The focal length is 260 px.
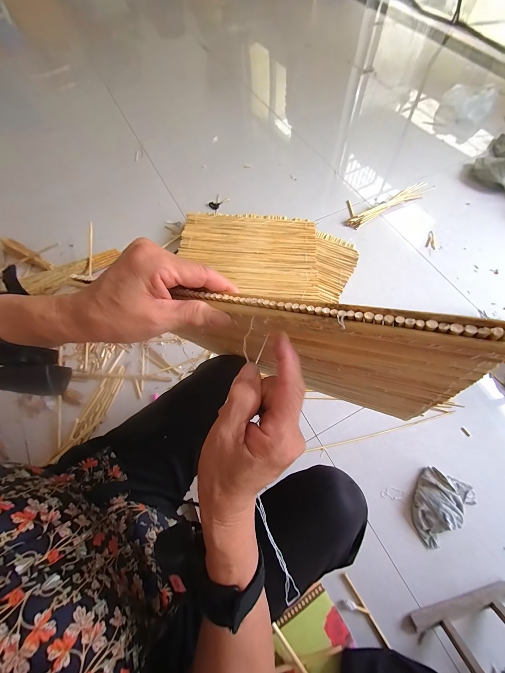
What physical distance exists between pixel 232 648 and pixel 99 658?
10.0cm

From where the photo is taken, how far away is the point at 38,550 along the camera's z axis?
196 millimetres

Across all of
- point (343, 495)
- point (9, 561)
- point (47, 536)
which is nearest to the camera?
point (9, 561)

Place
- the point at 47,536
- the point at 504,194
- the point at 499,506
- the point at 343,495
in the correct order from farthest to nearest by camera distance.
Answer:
1. the point at 504,194
2. the point at 499,506
3. the point at 343,495
4. the point at 47,536

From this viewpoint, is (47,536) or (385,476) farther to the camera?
(385,476)

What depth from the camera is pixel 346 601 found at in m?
0.590

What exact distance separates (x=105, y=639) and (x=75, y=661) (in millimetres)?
22

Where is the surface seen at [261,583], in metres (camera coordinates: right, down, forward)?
(0.008, 0.215, 0.200)

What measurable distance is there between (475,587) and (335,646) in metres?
0.396

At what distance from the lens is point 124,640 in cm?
19.3

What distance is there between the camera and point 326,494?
0.336 meters

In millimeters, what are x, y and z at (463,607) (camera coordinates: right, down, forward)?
(534, 692, 554)

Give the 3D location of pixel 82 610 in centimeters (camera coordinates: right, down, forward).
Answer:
(-13.4, 21.8, 18.7)

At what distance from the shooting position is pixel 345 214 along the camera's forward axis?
1.207m

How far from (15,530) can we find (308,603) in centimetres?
74.2

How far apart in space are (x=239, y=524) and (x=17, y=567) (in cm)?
16.3

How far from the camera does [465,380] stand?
0.626 feet

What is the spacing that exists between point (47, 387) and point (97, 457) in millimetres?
186

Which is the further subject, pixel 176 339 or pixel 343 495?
pixel 176 339

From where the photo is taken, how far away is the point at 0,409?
2.831ft

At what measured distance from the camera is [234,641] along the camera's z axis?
0.612 feet

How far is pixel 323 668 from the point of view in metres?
0.535

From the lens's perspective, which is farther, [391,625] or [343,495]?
[391,625]
